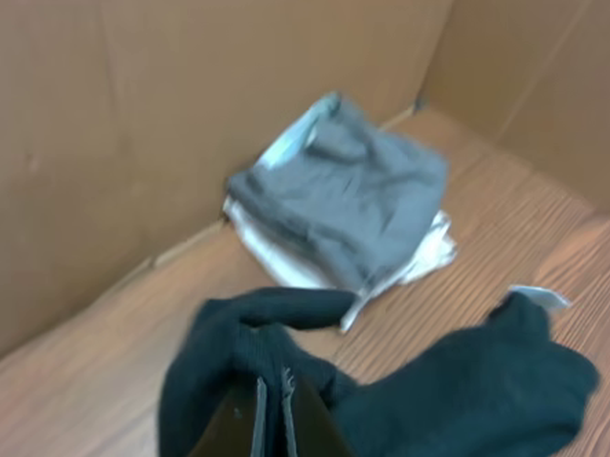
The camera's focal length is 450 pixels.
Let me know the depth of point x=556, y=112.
81.4 cm
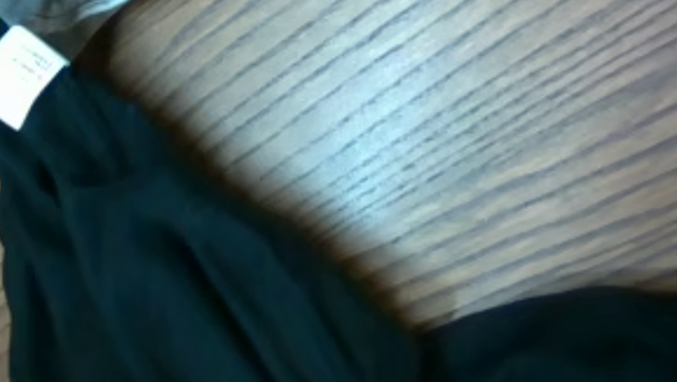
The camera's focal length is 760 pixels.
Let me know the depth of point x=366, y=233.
32.0 cm
